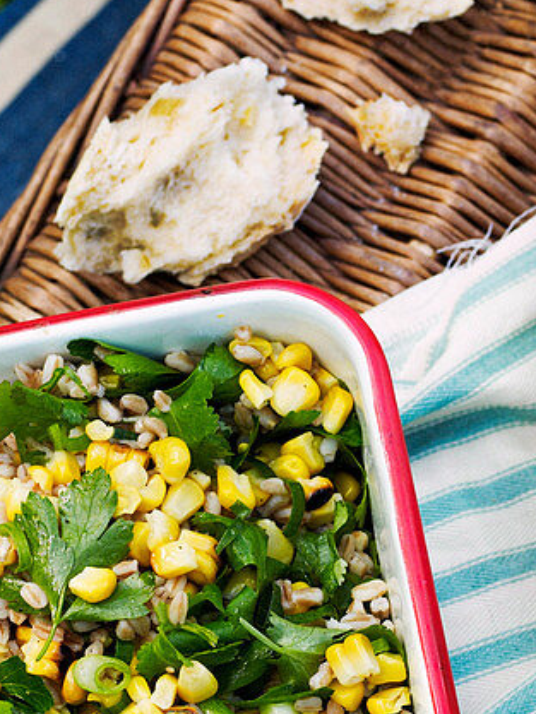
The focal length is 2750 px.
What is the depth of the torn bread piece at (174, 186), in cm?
72.3
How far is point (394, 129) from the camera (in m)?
0.737
